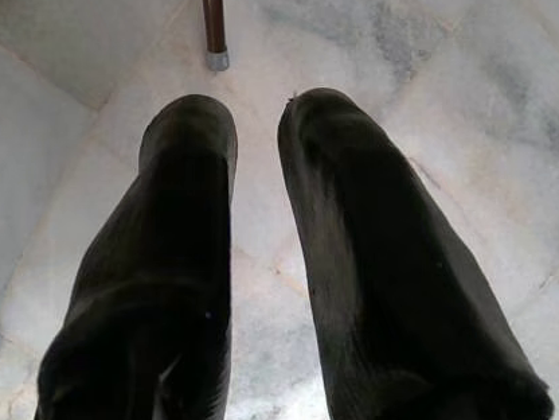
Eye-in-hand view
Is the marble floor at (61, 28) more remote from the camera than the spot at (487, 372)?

Yes.

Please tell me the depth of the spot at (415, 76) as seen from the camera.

Approx. 66.0 cm.

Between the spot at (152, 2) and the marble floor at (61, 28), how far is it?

Approx. 11.3 cm.

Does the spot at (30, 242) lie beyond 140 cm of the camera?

No.

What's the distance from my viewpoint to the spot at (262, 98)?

Approx. 64.5 cm.

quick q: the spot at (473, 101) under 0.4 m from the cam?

No.

